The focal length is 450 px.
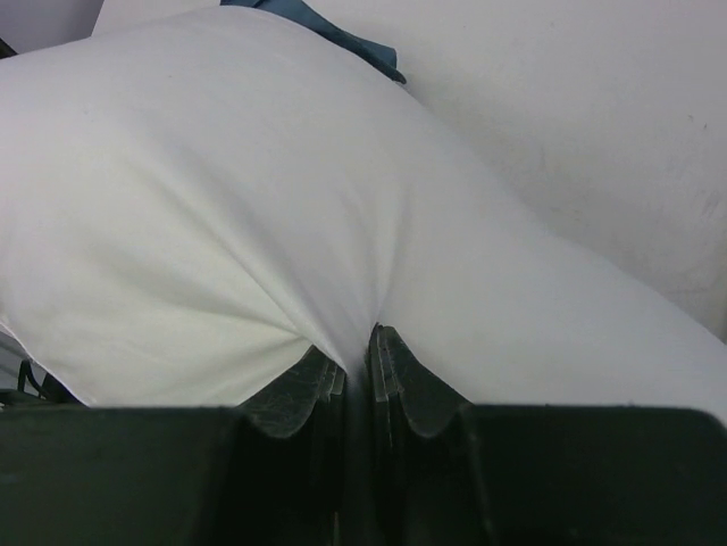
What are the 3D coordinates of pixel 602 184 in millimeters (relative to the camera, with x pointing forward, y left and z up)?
(466, -251, 100)

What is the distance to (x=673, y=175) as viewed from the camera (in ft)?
1.480

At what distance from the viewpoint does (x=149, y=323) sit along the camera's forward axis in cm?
16.8

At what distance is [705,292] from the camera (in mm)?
435

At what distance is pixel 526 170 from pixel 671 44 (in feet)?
0.645

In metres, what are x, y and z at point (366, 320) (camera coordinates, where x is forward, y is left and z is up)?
(0.139, 0.000, -0.013)

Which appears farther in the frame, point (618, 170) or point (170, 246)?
point (618, 170)

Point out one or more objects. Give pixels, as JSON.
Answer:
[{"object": "pillowcase", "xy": [261, 171]}, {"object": "pillow", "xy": [227, 205]}]

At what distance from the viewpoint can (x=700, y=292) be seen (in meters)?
0.436

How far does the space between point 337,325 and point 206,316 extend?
0.181 feet

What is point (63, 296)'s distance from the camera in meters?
0.182

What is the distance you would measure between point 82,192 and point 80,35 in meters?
0.692

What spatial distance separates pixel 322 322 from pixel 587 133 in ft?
1.508

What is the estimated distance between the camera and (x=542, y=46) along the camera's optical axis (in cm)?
49.5

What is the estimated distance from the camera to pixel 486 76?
506mm

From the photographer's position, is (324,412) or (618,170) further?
(618,170)

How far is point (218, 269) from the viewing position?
154 millimetres

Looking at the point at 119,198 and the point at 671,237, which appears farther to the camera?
the point at 671,237
